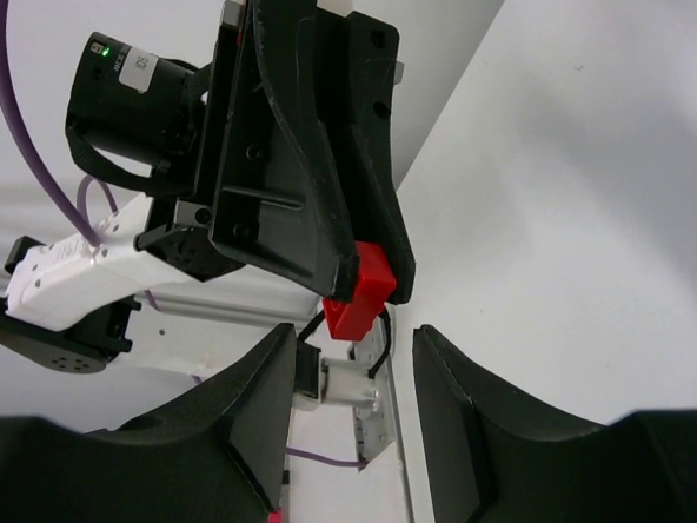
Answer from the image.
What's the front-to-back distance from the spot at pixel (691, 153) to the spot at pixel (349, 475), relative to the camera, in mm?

Roughly 414 mm

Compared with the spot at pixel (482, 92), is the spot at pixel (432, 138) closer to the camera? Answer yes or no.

No

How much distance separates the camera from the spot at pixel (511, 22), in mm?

Roughly 511 mm

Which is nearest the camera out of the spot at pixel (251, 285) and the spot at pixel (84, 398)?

The spot at pixel (251, 285)

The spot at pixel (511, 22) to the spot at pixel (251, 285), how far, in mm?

Roughly 722 mm

